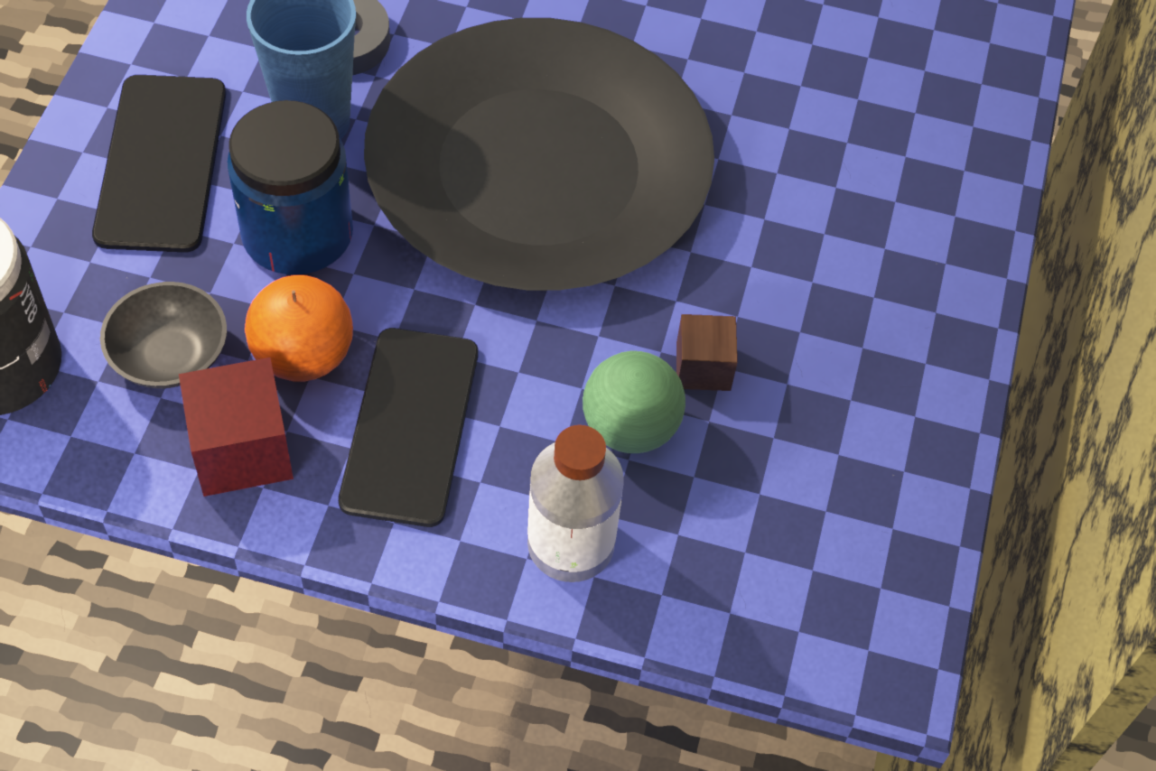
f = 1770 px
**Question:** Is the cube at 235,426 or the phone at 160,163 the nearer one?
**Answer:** The cube.

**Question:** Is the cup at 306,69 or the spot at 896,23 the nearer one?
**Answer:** The cup at 306,69.

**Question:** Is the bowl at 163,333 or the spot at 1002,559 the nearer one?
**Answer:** The bowl at 163,333.

